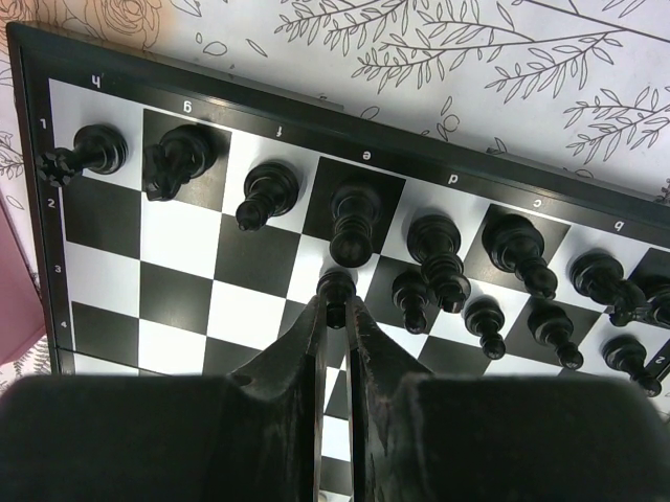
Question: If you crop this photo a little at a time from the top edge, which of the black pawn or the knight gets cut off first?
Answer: the knight

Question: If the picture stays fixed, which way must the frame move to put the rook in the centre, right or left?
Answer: left

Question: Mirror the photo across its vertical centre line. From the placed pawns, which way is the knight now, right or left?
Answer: right

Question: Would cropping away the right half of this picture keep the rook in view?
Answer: yes

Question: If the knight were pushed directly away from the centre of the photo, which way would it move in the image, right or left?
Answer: left

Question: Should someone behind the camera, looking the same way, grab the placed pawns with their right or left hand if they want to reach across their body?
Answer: left

